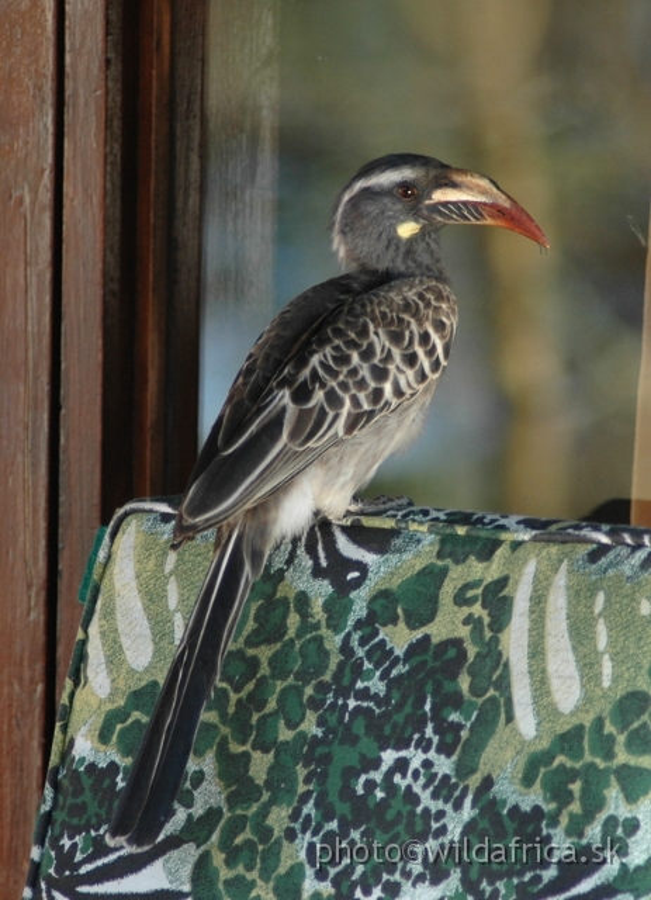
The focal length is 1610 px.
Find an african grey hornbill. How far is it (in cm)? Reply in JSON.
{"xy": [311, 423], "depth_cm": 90.3}
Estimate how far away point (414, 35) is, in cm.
119.7
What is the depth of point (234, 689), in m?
0.842
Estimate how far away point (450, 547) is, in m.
0.813
